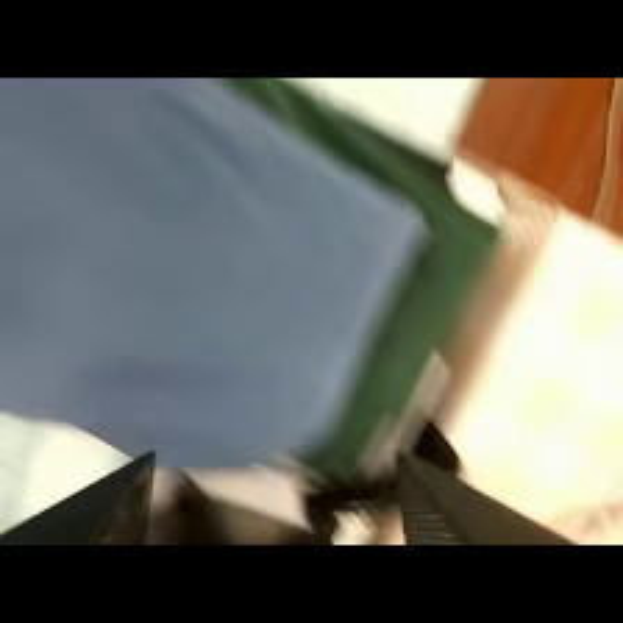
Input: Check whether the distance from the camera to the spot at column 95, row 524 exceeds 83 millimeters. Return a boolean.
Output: True
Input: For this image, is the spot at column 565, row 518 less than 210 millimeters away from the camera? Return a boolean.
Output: False
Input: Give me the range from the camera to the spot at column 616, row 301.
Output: 458 millimeters
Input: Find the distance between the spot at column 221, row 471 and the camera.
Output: 428 millimeters
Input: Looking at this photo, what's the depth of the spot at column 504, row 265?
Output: 427 millimeters
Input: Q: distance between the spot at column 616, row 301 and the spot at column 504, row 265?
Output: 98 millimeters
